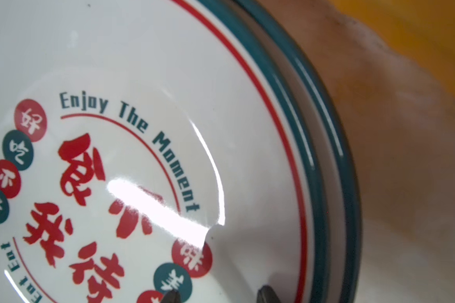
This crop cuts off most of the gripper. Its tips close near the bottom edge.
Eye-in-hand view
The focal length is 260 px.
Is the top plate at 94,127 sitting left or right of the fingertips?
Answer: Left
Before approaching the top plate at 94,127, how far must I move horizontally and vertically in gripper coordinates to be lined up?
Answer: 5.0 cm to the left, then 4.8 cm up
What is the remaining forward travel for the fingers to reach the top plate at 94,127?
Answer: 4.0 cm
